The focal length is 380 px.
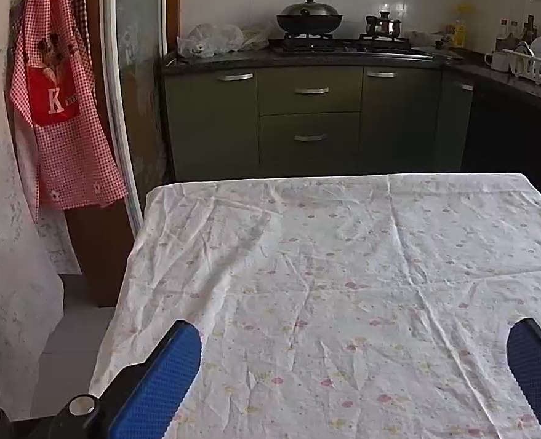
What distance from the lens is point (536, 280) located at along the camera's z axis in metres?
0.355

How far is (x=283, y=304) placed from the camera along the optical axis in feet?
1.210

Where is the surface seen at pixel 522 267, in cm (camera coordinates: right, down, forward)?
(29.7, 5.8, 37.6)

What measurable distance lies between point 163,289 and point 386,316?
0.765 feet

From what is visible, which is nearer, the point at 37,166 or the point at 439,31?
the point at 37,166

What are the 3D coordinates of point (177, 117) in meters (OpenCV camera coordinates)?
(-0.412, -0.433, 1.561)

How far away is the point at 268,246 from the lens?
17.81 inches

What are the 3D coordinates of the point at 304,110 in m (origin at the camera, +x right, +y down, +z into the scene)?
(0.140, -0.475, 1.600)

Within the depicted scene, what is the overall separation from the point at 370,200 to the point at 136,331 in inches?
13.99

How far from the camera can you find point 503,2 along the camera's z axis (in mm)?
1498

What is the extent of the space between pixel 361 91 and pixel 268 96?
0.412 metres

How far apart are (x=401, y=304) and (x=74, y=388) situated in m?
1.133

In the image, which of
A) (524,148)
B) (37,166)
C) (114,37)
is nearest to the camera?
(114,37)

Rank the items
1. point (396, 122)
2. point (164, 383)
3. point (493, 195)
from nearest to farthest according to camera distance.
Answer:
point (164, 383) → point (493, 195) → point (396, 122)

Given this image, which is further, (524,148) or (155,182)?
(155,182)

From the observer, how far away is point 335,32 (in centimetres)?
187.7

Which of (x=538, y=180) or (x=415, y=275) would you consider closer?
(x=415, y=275)

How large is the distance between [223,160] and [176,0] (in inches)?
36.66

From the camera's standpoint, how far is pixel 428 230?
46.0 cm

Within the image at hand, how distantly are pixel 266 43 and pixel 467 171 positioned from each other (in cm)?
116.8

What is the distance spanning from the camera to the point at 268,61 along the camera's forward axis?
4.859 ft

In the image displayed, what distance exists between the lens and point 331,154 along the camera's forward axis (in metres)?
1.711

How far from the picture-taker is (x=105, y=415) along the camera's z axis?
73 millimetres
